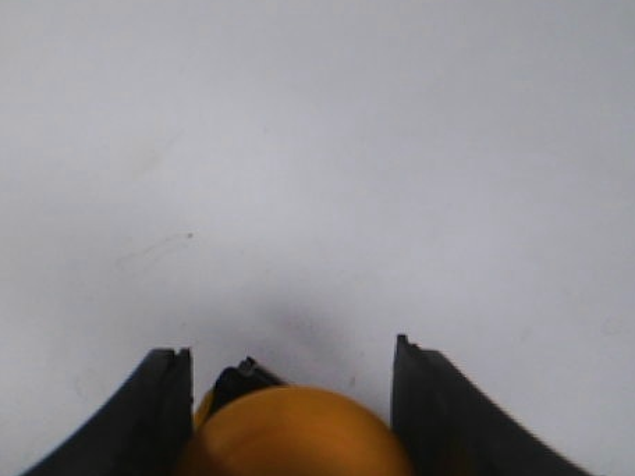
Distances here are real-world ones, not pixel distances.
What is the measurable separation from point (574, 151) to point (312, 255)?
91mm

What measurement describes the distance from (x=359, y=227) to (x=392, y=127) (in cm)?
3.4

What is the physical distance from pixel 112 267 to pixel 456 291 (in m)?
0.108

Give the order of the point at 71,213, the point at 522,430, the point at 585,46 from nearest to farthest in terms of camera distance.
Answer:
the point at 522,430 < the point at 71,213 < the point at 585,46

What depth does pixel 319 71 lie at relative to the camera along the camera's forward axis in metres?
0.223

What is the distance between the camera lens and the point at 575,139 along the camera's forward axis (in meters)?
0.226

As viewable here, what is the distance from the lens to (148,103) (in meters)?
0.217

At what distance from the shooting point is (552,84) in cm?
22.8

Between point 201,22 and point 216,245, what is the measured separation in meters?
0.073

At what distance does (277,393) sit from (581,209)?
0.481 ft

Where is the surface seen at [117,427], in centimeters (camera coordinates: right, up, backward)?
(-2.7, -2.5, -9.1)

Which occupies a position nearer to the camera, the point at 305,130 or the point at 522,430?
the point at 522,430

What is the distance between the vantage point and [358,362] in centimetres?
21.2

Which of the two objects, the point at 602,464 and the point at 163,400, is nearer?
the point at 163,400

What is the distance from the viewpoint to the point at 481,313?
0.709ft

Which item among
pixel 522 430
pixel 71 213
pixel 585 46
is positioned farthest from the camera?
pixel 585 46

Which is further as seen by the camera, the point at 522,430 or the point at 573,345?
the point at 573,345

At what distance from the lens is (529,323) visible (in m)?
0.217

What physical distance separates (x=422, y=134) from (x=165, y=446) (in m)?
0.148

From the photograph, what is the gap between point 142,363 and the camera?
11.4cm

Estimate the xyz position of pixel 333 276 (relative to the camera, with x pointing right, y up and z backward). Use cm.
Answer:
(0.5, -1.2, -21.4)

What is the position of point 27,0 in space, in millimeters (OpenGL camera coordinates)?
(-93, 76, -218)

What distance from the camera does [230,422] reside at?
109 millimetres
